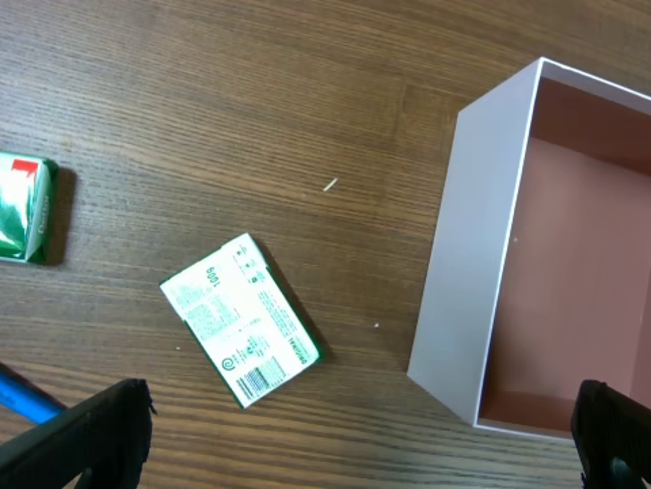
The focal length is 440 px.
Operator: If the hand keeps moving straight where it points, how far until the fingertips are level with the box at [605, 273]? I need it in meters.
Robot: 0.226 metres
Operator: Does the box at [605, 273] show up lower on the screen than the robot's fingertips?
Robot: no
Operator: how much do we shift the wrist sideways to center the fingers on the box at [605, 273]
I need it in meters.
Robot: 0.188 metres to the right
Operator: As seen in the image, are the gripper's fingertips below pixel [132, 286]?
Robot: yes
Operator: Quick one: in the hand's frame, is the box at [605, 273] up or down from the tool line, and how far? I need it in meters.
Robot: 0.098 metres down
